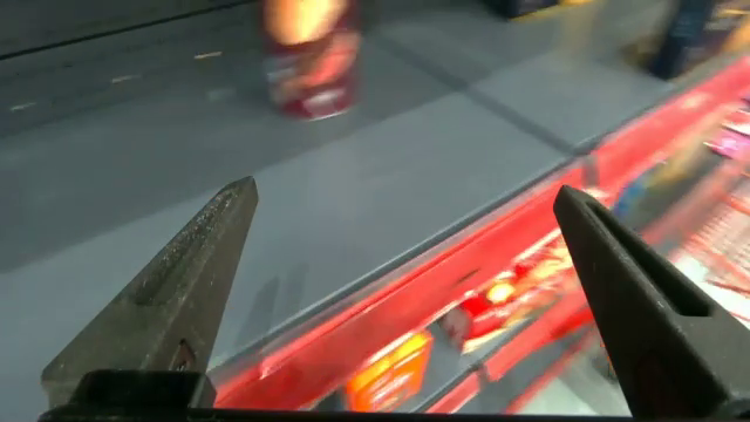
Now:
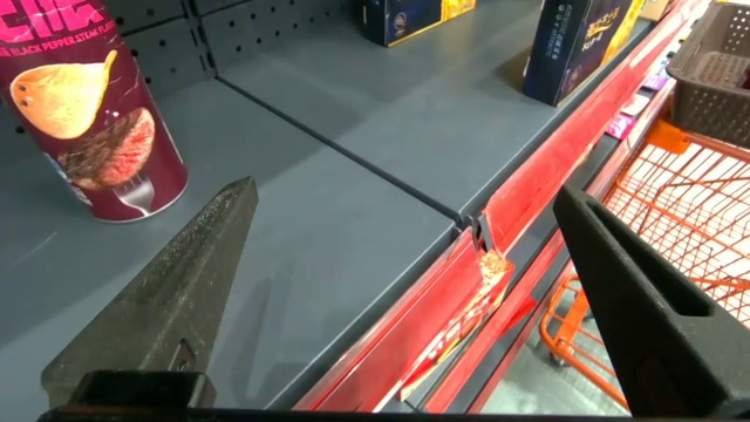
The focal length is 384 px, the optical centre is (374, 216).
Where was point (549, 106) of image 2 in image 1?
[664, 81]
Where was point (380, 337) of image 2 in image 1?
[502, 221]
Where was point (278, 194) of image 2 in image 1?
[420, 118]
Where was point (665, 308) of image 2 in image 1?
on the gripper
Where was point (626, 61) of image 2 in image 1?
out of view
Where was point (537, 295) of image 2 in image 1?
hidden
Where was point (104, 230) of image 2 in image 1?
[289, 125]
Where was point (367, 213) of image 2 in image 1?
[494, 140]
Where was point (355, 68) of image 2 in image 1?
[484, 36]
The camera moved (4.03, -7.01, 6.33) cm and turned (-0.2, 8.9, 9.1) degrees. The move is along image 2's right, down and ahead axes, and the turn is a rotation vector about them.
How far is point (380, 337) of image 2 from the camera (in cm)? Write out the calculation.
In image 1: (502, 221)
Lens distortion: small
With the camera's turn undone = (502, 221) rotated by (0.2, -8.9, -9.1) degrees = (438, 205)
Parallax in y = 205 - 337 = -132 px
Pixels from centre = 205 - 216 = -11 px
Depth = (focal length * move down - pixels from centre * move ahead) / parallax = (384 * (-7.01) - (-11) * 6.33) / (-132) = (-2691.84 - (-69.63)) / (-132) = -2622.21 / (-132) = 19.9 cm
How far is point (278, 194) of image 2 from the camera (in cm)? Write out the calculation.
In image 1: (420, 118)
Lens distortion: small
With the camera's turn undone = (420, 118) rotated by (0.2, -8.9, -9.1) degrees = (344, 116)
Parallax in y = 116 - 194 = -78 px
Pixels from centre = 116 - 216 = -100 px
Depth = (focal length * move down - pixels from centre * move ahead) / parallax = (384 * (-7.01) - (-100) * 6.33) / (-78) = (-2691.84 - (-633)) / (-78) = -2058.84 / (-78) = 26.4 cm
